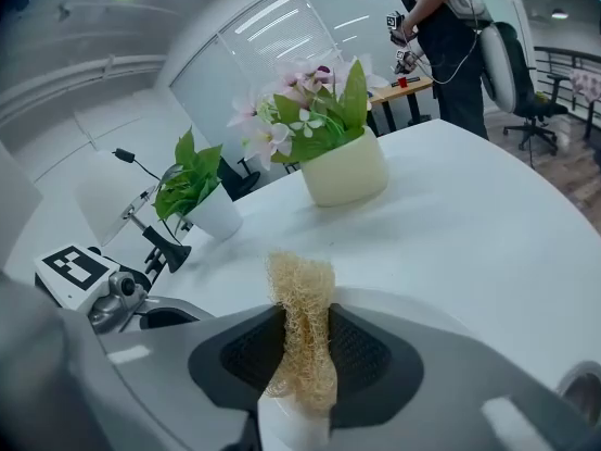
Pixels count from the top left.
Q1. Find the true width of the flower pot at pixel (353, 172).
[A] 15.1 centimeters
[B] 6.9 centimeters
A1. B

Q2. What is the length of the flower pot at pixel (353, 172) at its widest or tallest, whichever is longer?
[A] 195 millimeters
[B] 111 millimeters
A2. B

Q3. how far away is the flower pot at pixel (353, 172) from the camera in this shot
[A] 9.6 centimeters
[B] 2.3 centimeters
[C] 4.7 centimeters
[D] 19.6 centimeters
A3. D

